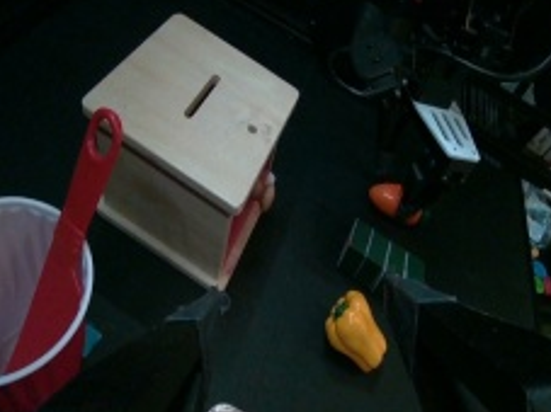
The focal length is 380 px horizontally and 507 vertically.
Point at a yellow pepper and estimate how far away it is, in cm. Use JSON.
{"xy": [353, 328], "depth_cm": 38.2}
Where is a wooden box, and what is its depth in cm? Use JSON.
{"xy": [202, 122], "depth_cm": 36.1}
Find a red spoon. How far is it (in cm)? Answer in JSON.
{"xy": [57, 299], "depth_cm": 25.7}
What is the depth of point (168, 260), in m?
0.40
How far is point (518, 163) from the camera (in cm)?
69.7
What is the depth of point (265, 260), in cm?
43.8
